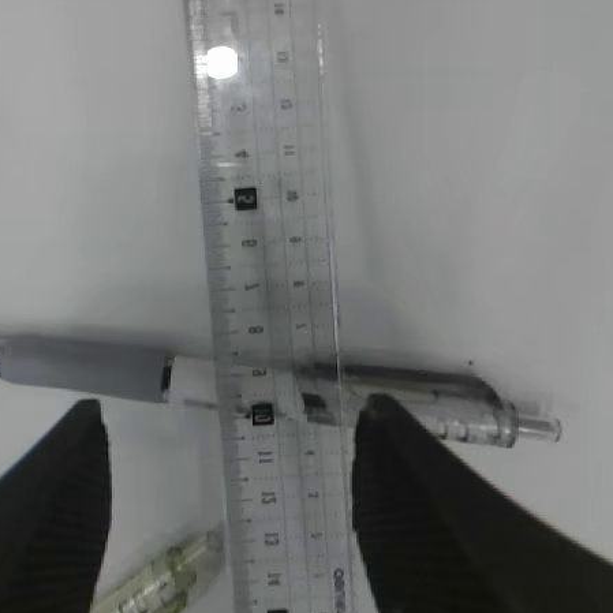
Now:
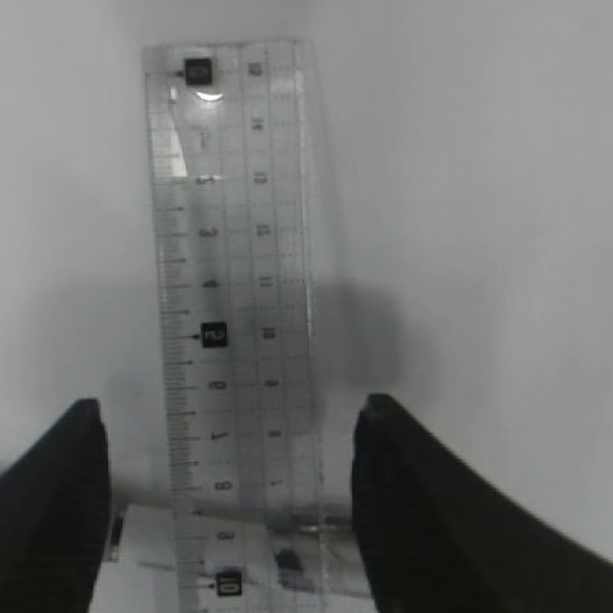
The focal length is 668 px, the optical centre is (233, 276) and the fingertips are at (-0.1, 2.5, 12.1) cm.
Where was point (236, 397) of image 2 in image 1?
[265, 253]
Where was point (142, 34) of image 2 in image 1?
out of view
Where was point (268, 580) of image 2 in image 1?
[295, 412]
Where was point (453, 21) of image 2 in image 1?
out of view
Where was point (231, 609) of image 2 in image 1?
[264, 436]
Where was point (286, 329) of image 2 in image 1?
[307, 192]
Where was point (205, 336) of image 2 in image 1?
[238, 200]
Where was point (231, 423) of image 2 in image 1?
[261, 276]
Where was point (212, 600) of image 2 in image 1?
[248, 428]
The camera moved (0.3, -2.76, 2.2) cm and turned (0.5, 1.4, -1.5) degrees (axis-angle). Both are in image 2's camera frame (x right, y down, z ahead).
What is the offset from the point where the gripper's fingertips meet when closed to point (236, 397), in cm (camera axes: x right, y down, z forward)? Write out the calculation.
In image 1: (265, 253)
Lens distortion: small
Without the rotation = (265, 253) rotated by (-0.5, -1.4, 1.5) degrees = (249, 259)
Shift in y = 259 - 397 = -138 px
Pixels from centre = 259 - 276 = -17 px
Depth = (focal length * move down - pixels from centre * move ahead) / shift = (668 * (-2.76) - (-17) * 2.2) / (-138) = (-1843.68 - (-37.4)) / (-138) = -1806.28 / (-138) = 13.1 cm
Right of the camera = (x - centre x) * depth / focal length = (236 - 233) * 13.1 / 668 = 0.1 cm
Down from the camera = (y - centre y) * depth / focal length = (397 - 276) * 13.1 / 668 = 2.4 cm
Offset = (right, down, depth) - fingertips = (0.1, 2.4, 13.1) - (-0.1, 2.5, 12.1) = (0.2, -0.1, 1.0) cm
Would the fingertips close on that exact spot? maybe
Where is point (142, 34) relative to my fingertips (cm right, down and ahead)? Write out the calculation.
In image 1: out of view, so can't triangulate
Depth by eye ~ 12.5 cm
Right of the camera = (x - centre x) * depth / focal length = (142 - 233) * 12.5 / 668 = -1.7 cm
Down from the camera = (y - centre y) * depth / focal length = (34 - 276) * 12.5 / 668 = -4.5 cm
Offset = (right, down, depth) - fingertips = (-1.7, -4.5, 12.5) - (-0.1, 2.5, 12.1) = (-1.6, -7.0, 0.4) cm
Would the fingertips close on that exact spot? no
